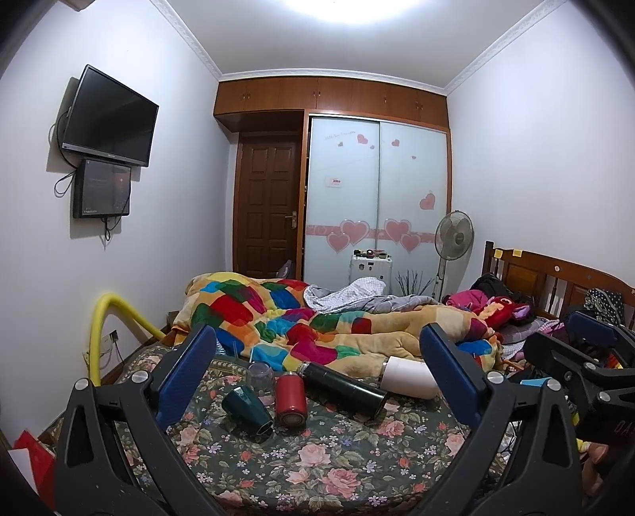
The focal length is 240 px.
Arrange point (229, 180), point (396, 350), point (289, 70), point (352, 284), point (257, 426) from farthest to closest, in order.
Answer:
1. point (229, 180)
2. point (289, 70)
3. point (352, 284)
4. point (396, 350)
5. point (257, 426)

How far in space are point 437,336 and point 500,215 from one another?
195.8cm

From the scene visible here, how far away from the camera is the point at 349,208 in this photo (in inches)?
93.79

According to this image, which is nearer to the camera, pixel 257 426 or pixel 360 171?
pixel 257 426

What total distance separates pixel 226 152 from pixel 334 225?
1.718 meters

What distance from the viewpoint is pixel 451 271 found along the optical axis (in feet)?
7.524

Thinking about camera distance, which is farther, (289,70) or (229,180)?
(229,180)

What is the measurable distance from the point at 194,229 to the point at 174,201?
0.461m

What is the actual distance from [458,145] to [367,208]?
4.027 ft

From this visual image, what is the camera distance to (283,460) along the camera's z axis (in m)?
0.313

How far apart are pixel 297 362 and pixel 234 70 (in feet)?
9.333

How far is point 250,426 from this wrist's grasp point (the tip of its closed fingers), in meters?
0.383

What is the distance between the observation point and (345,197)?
2367 mm

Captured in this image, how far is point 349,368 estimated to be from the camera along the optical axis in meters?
0.717

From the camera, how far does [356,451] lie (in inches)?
13.22

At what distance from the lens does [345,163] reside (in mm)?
2313

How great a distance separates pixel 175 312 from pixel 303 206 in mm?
1557

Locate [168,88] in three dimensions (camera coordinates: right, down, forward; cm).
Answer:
(-115.9, -129.5, 128.9)

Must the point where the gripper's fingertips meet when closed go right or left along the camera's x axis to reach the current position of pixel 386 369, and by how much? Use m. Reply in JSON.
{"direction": "right", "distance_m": 0.153}

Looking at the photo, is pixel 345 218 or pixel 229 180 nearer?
pixel 345 218

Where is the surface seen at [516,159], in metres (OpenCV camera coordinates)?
(1.408, -0.682, 1.191)

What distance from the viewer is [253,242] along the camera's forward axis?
121.22 inches

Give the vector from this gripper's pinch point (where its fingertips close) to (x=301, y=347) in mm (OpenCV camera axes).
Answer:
(-58, 282, 678)

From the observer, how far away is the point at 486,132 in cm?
151.5

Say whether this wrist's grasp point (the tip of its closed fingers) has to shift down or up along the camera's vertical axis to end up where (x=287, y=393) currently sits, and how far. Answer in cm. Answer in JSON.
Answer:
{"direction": "down", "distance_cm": 23.8}

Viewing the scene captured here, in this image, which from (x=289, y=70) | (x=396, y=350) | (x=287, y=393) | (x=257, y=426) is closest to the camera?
(x=257, y=426)

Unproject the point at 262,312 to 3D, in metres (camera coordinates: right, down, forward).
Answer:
(-0.250, 0.257, 1.069)
